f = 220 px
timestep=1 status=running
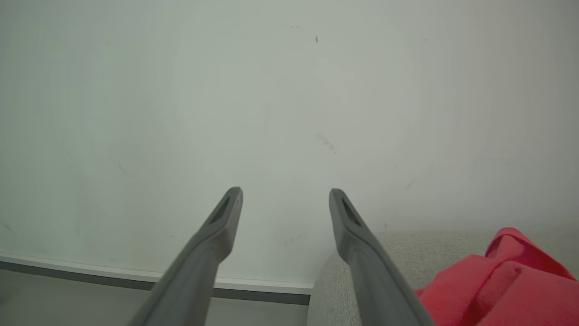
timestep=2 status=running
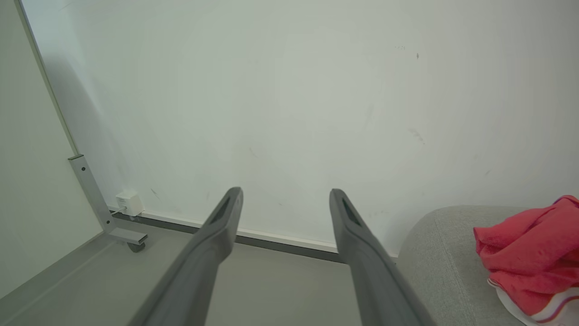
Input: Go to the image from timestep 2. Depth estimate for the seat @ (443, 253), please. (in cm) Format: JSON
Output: {"estimate_cm": 33.1}
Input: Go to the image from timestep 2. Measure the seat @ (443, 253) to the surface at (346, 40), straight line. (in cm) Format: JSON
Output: {"estimate_cm": 45.1}
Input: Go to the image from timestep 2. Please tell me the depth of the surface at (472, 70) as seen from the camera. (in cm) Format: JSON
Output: {"estimate_cm": 41.9}
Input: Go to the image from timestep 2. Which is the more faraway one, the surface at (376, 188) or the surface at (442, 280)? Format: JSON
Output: {"estimate": "surface at (376, 188)"}
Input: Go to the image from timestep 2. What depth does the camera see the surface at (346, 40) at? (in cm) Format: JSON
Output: {"estimate_cm": 46.8}
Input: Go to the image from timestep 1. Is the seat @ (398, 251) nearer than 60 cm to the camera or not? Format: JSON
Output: {"estimate": true}
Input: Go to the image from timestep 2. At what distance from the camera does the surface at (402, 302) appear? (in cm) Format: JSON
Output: {"estimate_cm": 5.7}
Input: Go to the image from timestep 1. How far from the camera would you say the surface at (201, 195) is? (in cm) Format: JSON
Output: {"estimate_cm": 48.4}
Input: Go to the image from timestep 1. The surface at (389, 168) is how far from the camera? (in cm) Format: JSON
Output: {"estimate_cm": 41.6}
